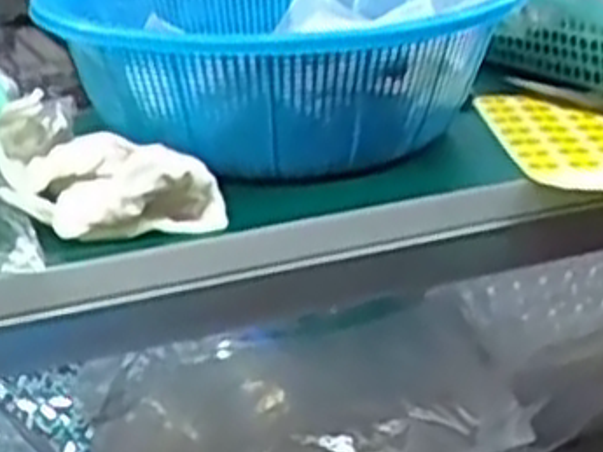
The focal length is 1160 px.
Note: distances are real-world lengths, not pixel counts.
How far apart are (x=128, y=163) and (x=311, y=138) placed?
0.316ft

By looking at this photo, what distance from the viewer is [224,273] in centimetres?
56.0

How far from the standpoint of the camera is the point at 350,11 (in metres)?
0.802

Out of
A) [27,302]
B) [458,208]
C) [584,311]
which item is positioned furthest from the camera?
[584,311]

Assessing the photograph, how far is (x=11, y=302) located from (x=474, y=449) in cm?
31.5

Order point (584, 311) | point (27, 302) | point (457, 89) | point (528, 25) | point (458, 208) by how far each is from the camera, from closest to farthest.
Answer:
point (27, 302)
point (458, 208)
point (457, 89)
point (528, 25)
point (584, 311)

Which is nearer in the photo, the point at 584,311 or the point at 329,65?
the point at 329,65

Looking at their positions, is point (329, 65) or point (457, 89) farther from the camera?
point (457, 89)

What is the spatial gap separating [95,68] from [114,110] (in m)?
0.025

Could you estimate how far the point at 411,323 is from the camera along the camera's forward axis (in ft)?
2.285

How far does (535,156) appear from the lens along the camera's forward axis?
648 millimetres

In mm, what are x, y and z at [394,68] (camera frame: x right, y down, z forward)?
(47, -80, 596)

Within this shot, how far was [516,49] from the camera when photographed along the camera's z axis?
816 mm

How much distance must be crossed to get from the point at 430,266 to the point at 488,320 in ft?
1.535

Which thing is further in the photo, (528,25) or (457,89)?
(528,25)

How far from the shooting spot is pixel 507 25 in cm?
81.9

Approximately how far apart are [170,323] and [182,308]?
0.042 feet

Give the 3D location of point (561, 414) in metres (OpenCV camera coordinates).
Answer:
(0.189, 0.137, 0.855)

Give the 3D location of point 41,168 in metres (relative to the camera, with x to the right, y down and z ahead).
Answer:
(-0.132, -0.029, 0.580)

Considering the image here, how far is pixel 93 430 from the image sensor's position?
66.4cm

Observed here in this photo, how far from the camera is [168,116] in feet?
1.990

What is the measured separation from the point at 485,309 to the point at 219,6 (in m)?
0.418

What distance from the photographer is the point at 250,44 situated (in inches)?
22.06
